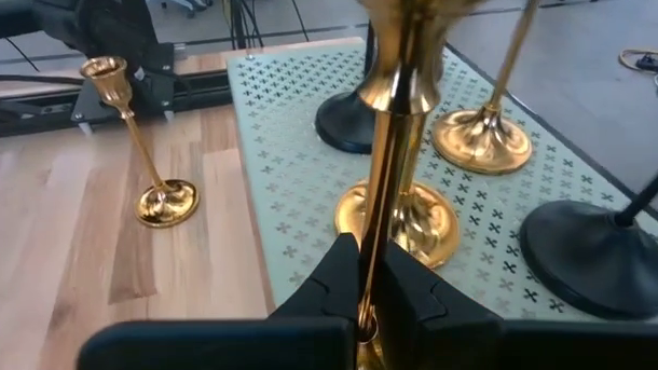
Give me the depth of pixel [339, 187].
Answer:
21.2 cm.
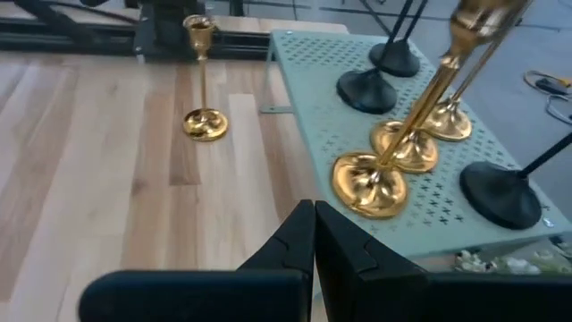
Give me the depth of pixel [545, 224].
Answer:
24.4 cm.
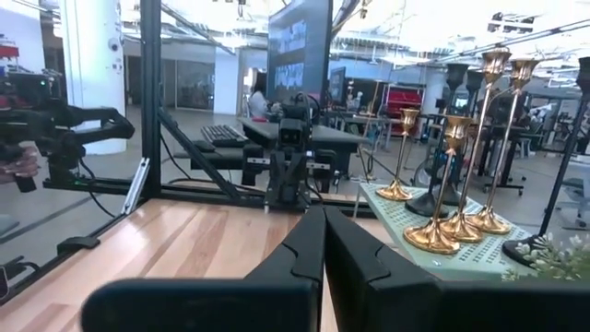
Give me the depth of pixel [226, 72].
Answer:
468.6 cm.
